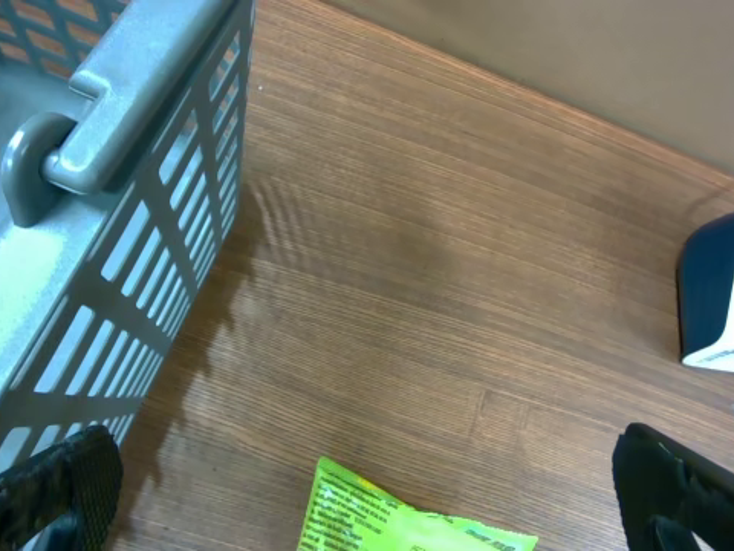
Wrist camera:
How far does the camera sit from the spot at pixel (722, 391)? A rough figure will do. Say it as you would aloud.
forty-one centimetres
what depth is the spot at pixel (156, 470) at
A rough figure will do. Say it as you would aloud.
thirty-three centimetres
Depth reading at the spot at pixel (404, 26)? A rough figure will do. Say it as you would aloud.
forty-six centimetres
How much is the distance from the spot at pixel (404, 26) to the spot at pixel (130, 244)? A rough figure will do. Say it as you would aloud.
thirty-nine centimetres
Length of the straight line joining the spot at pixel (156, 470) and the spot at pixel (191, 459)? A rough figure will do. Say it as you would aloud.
two centimetres
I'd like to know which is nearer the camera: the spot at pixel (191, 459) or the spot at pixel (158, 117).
the spot at pixel (158, 117)
